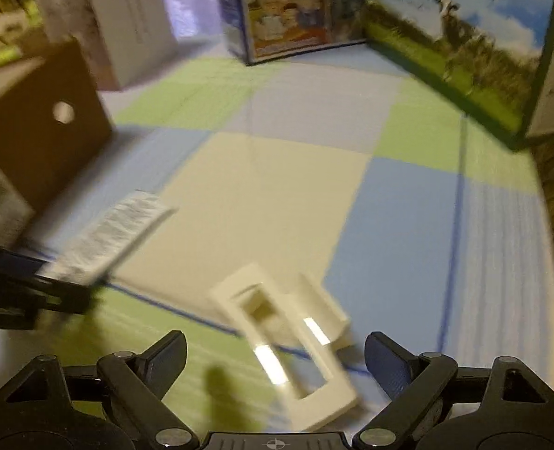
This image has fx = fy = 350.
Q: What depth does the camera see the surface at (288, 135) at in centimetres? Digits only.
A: 28.1
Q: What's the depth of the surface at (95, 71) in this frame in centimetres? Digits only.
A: 37.2
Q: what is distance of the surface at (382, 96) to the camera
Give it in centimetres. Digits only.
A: 31.7
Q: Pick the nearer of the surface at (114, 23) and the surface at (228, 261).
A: surface at (228, 261)
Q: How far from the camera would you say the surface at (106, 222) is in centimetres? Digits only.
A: 23.5
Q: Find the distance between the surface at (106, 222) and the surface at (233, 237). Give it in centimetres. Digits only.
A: 10.0
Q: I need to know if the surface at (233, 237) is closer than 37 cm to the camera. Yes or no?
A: Yes
